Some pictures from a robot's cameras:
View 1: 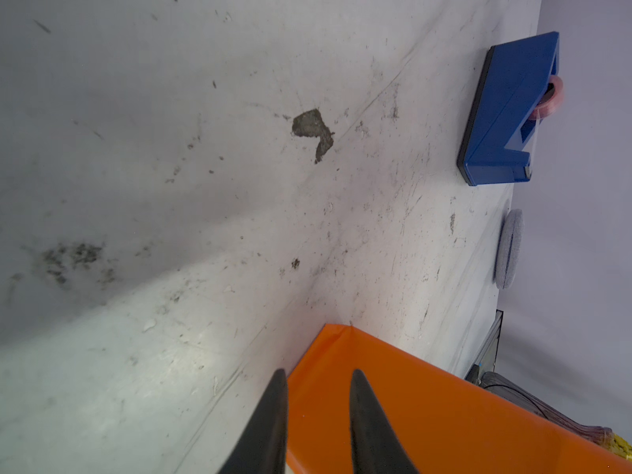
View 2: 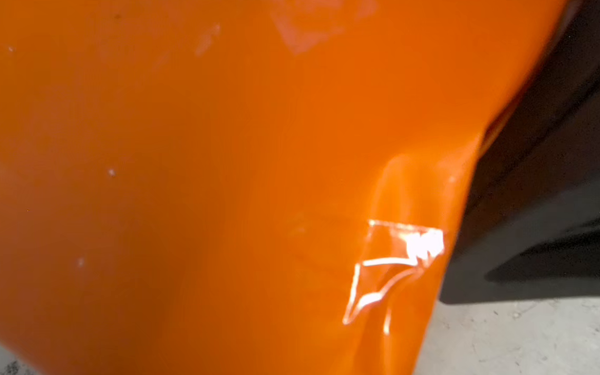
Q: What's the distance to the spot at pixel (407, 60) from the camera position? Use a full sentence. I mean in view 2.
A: From the lens, the spot at pixel (407, 60) is about 75 millimeters away.
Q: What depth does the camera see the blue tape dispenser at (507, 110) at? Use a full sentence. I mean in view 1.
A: Along the camera's viewing axis, the blue tape dispenser at (507, 110) is 289 millimeters out.
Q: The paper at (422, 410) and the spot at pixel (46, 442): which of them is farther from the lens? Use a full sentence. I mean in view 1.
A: Of the paper at (422, 410) and the spot at pixel (46, 442), the camera is farther from the paper at (422, 410).
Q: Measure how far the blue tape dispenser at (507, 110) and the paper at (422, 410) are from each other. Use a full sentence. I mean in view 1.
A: The paper at (422, 410) lies at a distance from the blue tape dispenser at (507, 110) of about 305 millimeters.
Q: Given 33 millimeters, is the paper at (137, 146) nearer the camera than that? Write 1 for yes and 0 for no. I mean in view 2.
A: 0
